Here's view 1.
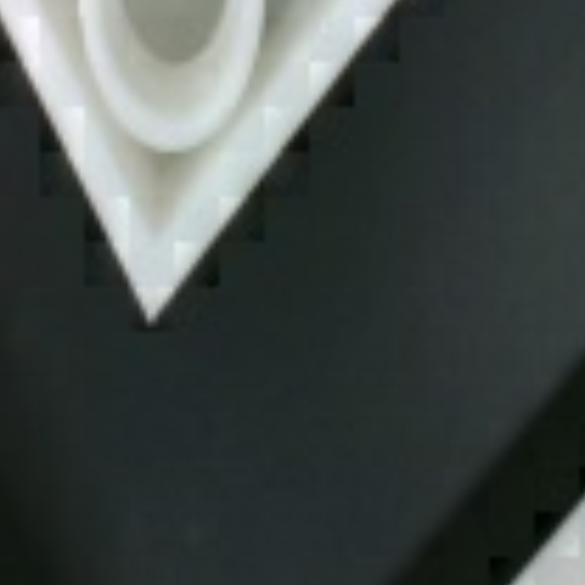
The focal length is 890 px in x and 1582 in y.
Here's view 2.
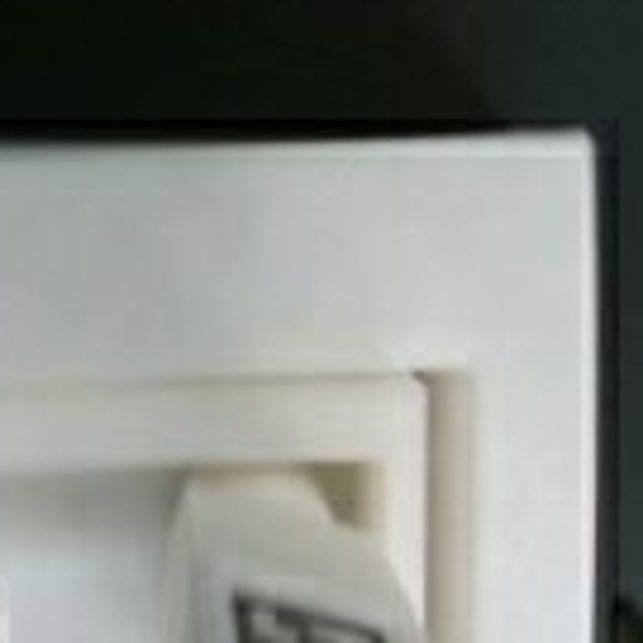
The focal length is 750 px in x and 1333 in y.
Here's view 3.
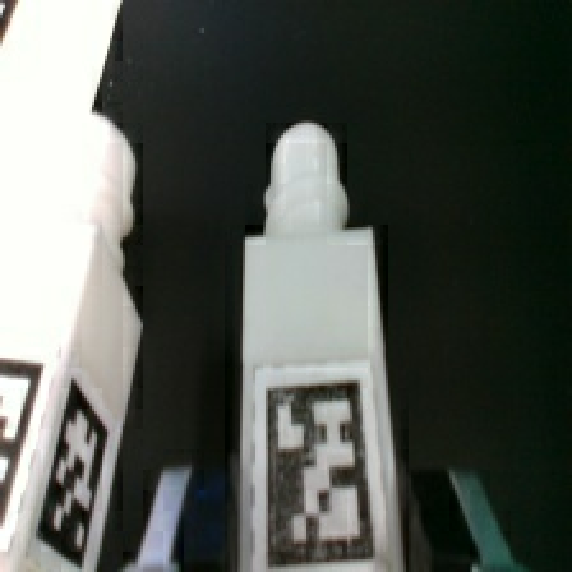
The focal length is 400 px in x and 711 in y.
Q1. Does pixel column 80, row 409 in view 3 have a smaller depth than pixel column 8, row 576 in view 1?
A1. yes

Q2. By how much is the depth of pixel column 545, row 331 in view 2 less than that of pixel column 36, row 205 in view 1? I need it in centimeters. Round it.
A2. 6 centimetres

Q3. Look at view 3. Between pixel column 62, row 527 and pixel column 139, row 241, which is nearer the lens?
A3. pixel column 62, row 527

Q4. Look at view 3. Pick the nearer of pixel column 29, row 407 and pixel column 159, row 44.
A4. pixel column 29, row 407

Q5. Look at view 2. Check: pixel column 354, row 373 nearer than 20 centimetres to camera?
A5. yes

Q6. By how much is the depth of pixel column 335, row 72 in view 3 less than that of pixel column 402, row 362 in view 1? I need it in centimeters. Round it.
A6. 5 centimetres

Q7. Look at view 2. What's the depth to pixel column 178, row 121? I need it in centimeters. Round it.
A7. 14 centimetres

